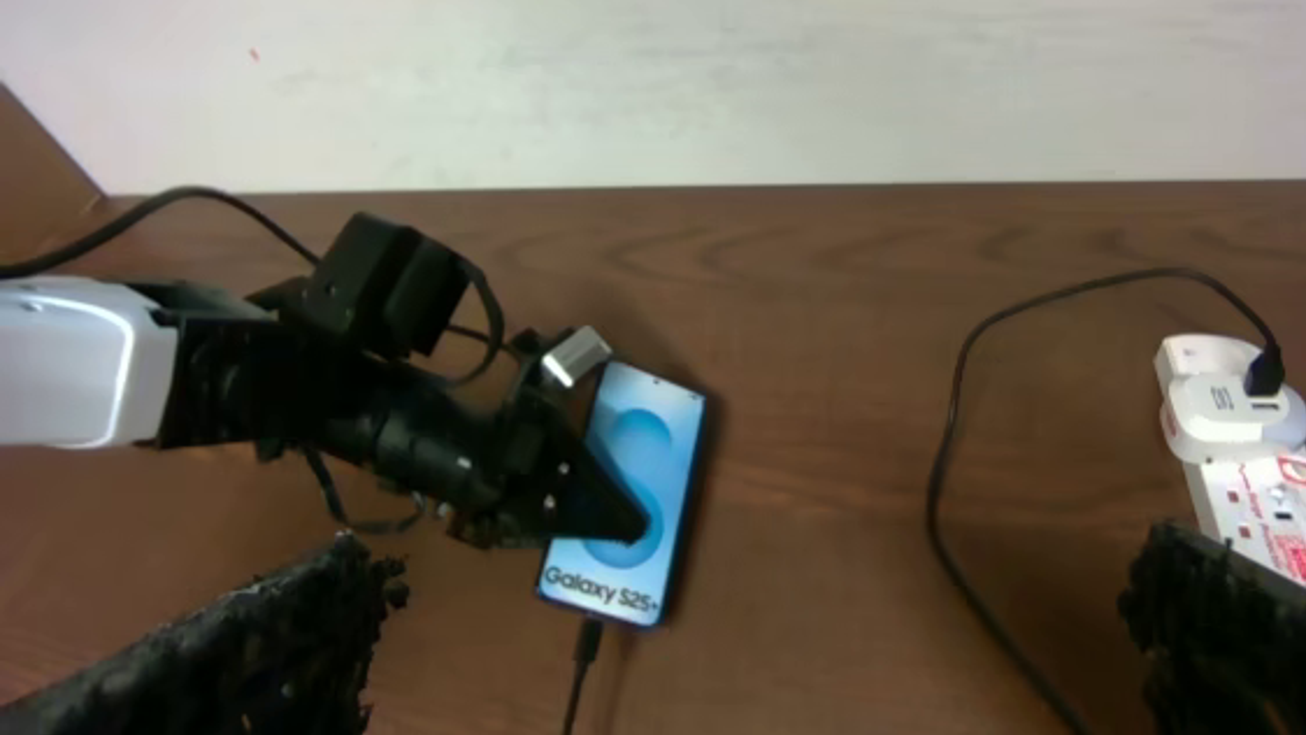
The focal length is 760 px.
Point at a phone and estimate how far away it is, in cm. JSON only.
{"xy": [607, 577], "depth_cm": 42.7}
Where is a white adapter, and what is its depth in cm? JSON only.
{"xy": [1225, 424], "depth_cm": 42.4}
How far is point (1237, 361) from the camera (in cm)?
48.3
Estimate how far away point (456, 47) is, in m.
0.675
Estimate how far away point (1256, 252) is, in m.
0.579
